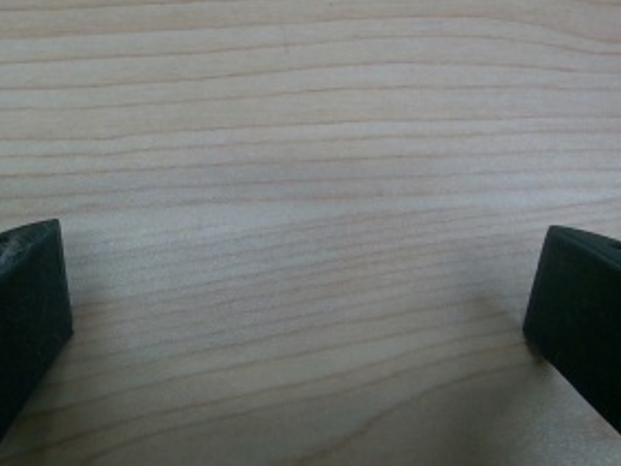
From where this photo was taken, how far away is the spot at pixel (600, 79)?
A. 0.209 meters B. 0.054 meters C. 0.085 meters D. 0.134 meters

D. 0.134 meters

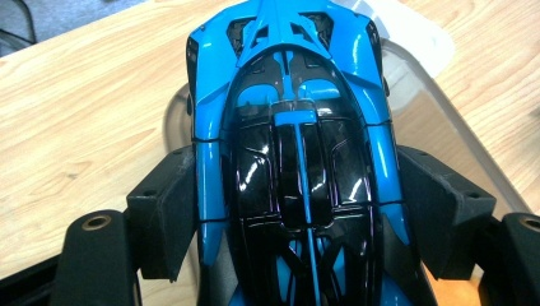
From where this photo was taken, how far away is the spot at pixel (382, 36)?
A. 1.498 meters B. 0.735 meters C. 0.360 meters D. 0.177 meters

C. 0.360 meters

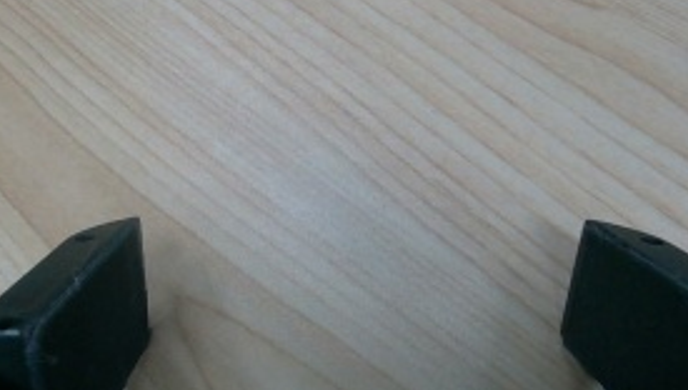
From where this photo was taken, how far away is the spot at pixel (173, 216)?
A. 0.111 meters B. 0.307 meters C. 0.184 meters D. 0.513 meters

A. 0.111 meters

